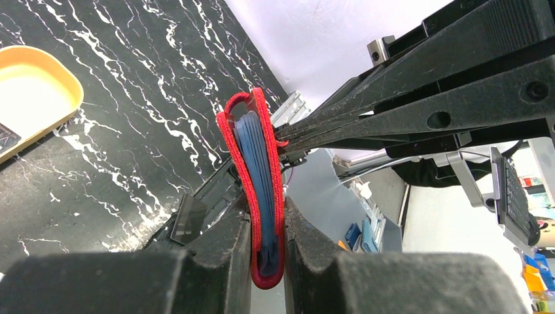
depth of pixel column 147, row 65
52.7 centimeters

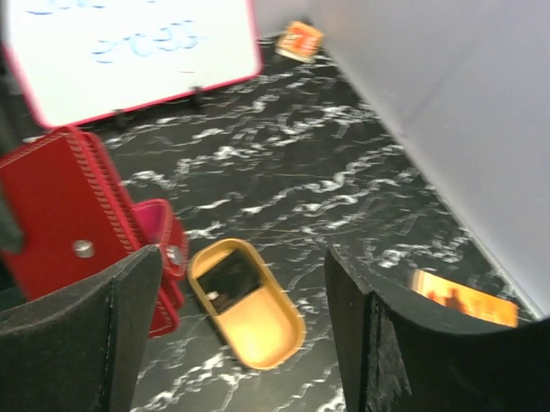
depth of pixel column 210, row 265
56.3 centimeters

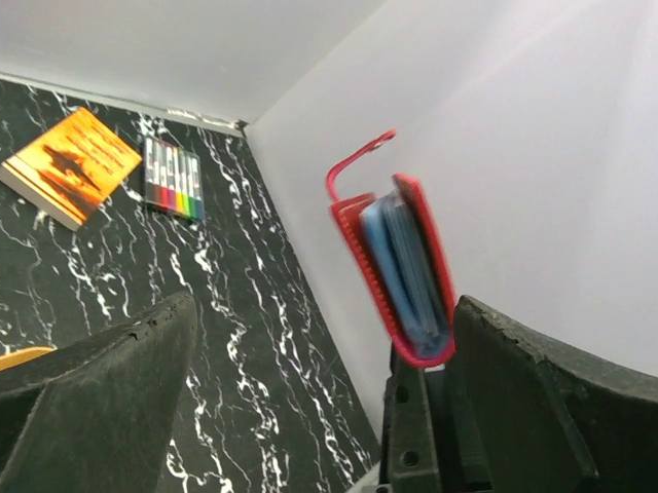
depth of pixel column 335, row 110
88.3 centimeters

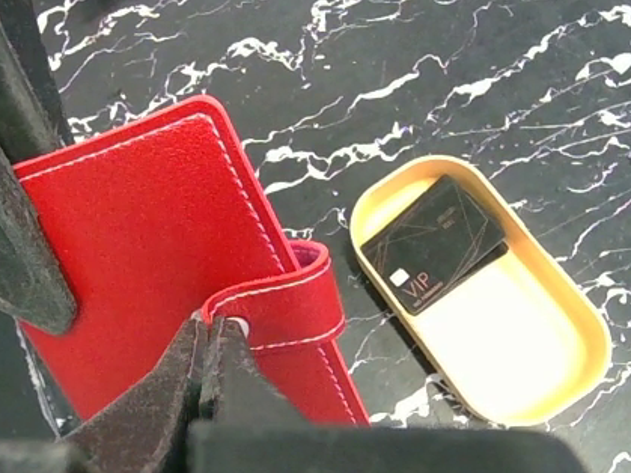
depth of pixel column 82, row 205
14.1 centimeters

